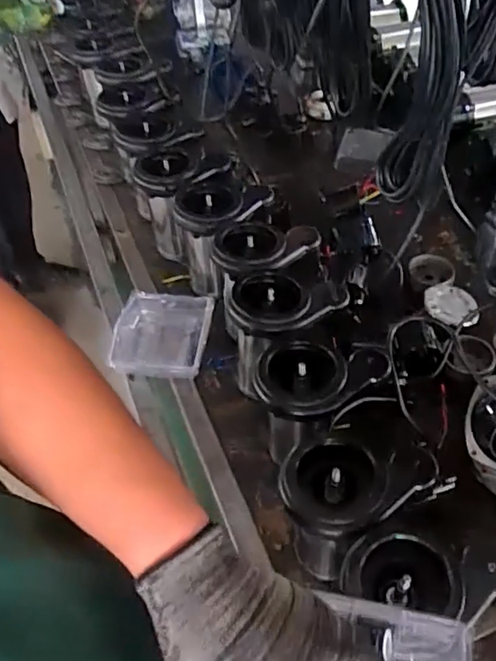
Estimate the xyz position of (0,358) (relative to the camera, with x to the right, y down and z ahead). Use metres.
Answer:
(-0.157, 0.020, 0.390)

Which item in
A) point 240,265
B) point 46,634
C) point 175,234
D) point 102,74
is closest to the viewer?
point 46,634

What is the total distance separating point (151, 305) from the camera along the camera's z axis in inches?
40.91

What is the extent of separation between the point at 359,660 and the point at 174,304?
30.42 inches

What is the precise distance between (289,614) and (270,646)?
0.023 meters

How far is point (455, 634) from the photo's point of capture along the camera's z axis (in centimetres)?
38.9

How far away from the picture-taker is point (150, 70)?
4.342ft

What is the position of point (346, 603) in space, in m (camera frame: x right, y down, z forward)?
(0.076, 0.211, 0.422)

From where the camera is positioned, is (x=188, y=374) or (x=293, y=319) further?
(x=188, y=374)

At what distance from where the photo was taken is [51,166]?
8.352ft

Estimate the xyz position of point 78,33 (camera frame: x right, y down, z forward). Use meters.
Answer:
(-0.405, -0.722, 1.515)

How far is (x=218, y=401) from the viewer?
3.051 ft

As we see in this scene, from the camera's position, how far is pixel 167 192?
1.041 meters

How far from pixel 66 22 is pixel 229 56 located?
1.348ft

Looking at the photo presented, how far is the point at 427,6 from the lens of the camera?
58.2cm

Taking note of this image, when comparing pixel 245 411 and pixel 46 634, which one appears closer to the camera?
pixel 46 634

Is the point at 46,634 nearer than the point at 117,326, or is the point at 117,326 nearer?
the point at 46,634

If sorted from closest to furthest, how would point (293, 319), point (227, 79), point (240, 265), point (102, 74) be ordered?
point (293, 319), point (240, 265), point (102, 74), point (227, 79)

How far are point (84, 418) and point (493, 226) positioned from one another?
0.334 meters

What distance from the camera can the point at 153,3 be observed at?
6.453 feet

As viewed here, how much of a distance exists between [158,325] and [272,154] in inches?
21.89

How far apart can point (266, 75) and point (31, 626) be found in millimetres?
1430

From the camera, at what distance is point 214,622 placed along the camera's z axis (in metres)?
0.332
